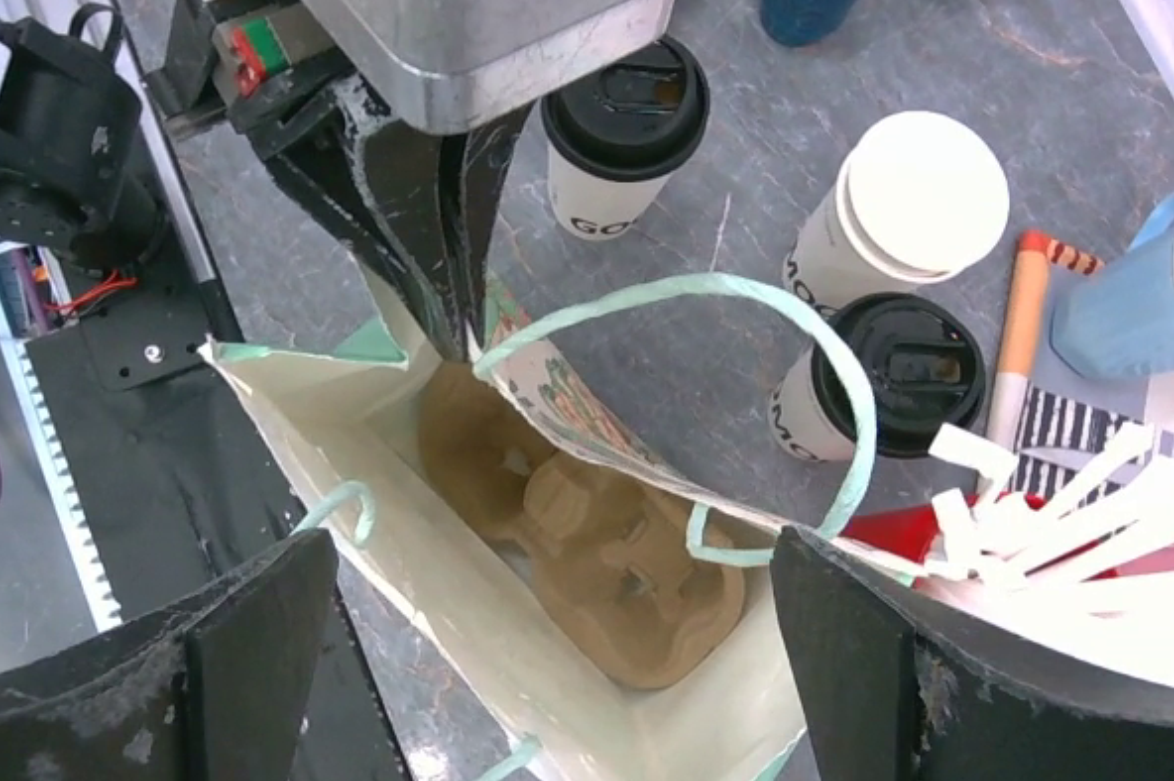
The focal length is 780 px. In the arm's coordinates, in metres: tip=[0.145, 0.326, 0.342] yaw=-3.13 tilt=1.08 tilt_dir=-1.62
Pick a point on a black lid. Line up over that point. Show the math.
Black lid: at (631, 119)
Going straight down, the gripper lands at: (498, 586)
Error right in the image ≈ 0.061 m
Error up in the image ≈ 0.230 m
Image right, in the arm's axes = (cos(yaw), sin(yaw)) = (cos(-3.13), sin(-3.13)) = (-1.000, -0.012)
Image up, in the arm's axes = (-sin(yaw), cos(yaw)) = (0.012, -1.000)
Move = error right × image right + error up × image up = 0.061 × (-1.000, -0.012) + 0.230 × (0.012, -1.000) = (-0.058, -0.231) m
Target = tip + move = (0.145, 0.326) + (-0.058, -0.231) = (0.087, 0.095) m
Length of the move = √((-0.058)² + (-0.231)²) = 0.238 m
Lined up before the move (within 0.02 m)? 0.238 ≥ 0.02, so no
